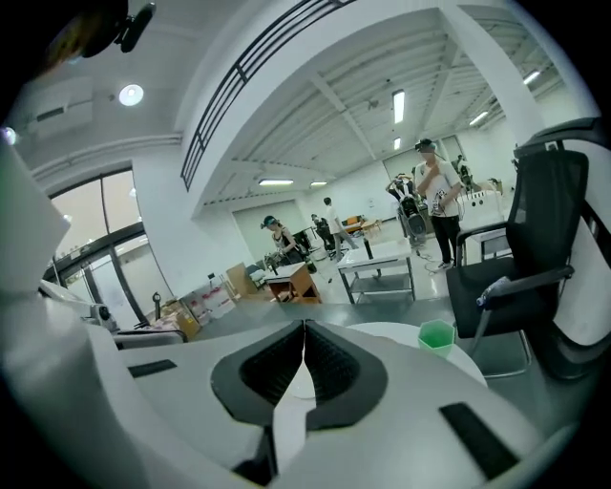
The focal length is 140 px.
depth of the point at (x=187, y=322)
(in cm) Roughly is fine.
About 212 cm.
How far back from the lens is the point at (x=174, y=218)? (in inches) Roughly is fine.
Its depth is about 108 in.
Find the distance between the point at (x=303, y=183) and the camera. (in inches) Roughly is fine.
About 203 in from the camera.
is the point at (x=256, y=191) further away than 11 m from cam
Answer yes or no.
No
